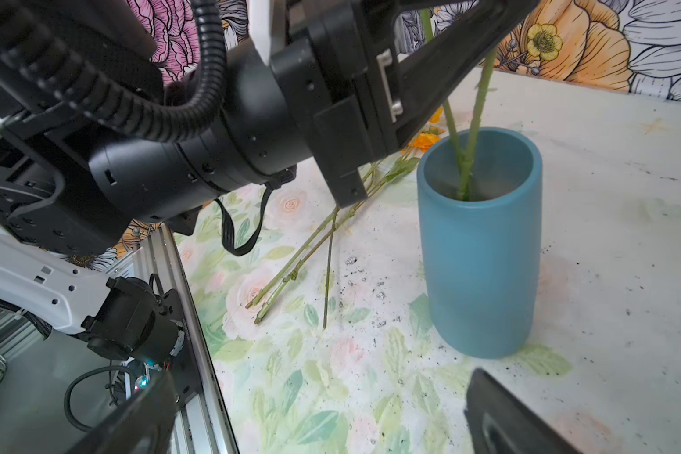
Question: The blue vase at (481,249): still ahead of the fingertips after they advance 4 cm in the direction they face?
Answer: Yes

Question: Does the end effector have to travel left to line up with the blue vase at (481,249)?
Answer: No

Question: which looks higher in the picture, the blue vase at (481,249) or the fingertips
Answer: The blue vase at (481,249)

